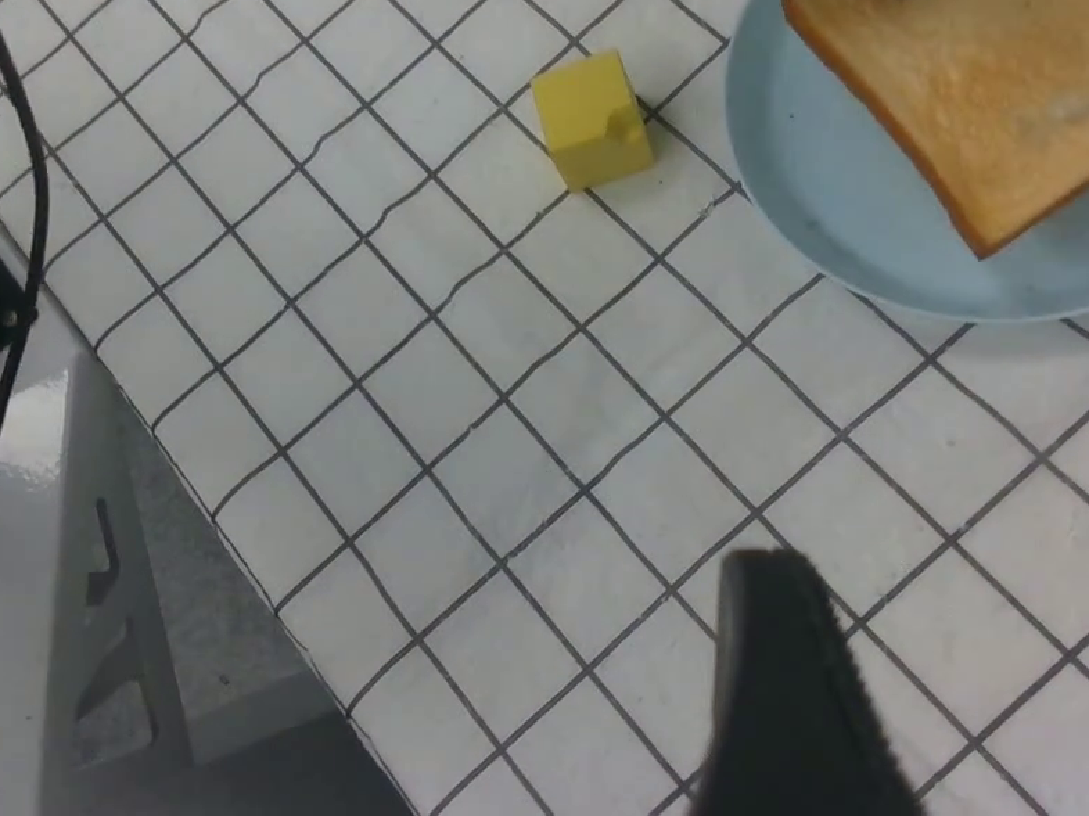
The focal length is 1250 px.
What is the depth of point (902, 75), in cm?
40.9
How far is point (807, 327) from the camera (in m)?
0.449
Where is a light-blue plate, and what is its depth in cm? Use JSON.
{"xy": [834, 183], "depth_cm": 46.2}
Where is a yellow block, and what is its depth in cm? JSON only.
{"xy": [595, 132], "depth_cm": 46.3}
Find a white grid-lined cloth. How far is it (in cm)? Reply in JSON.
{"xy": [507, 391], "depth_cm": 47.6}
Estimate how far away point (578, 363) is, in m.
0.471
